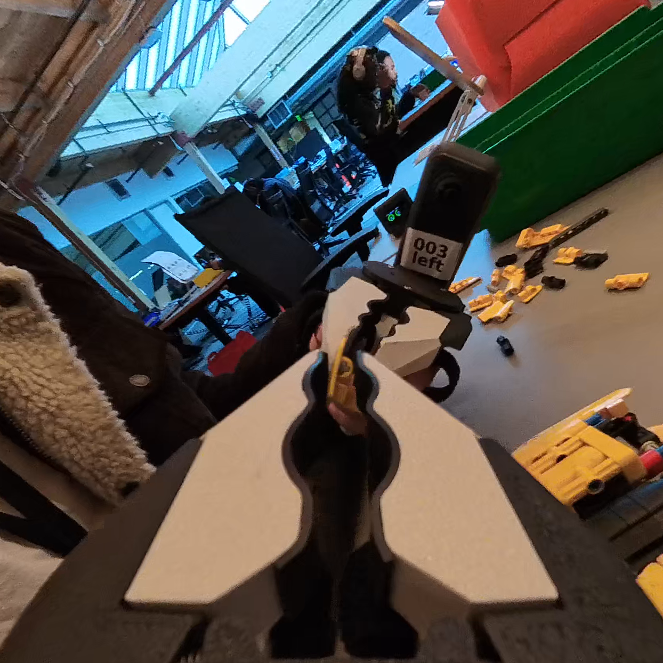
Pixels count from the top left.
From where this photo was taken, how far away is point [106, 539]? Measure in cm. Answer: ~6.9 centimetres
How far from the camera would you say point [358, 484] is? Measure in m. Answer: ~0.318 metres
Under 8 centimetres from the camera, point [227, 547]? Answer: yes
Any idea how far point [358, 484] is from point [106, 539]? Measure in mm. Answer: ~270 millimetres
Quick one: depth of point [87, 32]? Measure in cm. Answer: ~476.6 centimetres
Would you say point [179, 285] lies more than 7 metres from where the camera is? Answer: no
